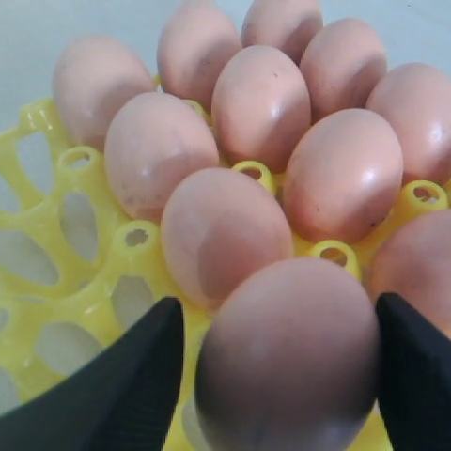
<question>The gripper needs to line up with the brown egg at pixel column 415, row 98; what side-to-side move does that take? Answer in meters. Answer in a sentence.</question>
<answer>Relative to the jaws, the side-to-side position of the brown egg at pixel column 415, row 98 is 0.055m right.</answer>
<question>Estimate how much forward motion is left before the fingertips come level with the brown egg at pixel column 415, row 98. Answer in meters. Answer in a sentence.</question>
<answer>The remaining forward travel before the fingers are even with the brown egg at pixel column 415, row 98 is 0.089m.</answer>
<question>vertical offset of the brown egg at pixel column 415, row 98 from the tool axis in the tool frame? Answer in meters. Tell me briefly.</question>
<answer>Shift 0.047m up.</answer>
